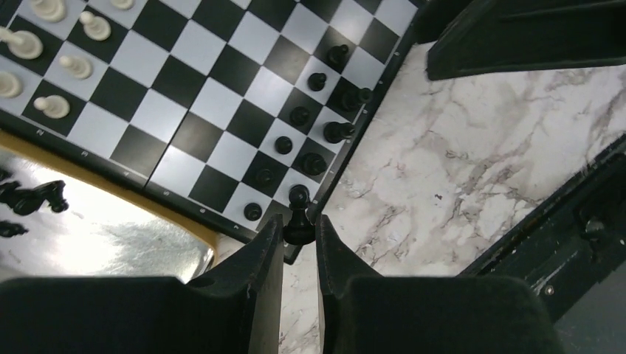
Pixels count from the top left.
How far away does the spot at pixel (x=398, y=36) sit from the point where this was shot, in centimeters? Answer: Looking through the camera, the spot at pixel (x=398, y=36) is about 29.8 centimeters away.
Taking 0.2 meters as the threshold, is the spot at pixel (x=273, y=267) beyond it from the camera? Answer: no
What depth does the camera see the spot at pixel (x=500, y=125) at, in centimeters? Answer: Measured from the camera, the spot at pixel (x=500, y=125) is 35.8 centimeters away.
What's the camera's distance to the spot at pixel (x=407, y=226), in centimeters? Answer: From the viewpoint of this photo, the spot at pixel (x=407, y=226) is 33.9 centimeters away.
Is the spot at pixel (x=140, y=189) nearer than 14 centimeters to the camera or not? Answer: no
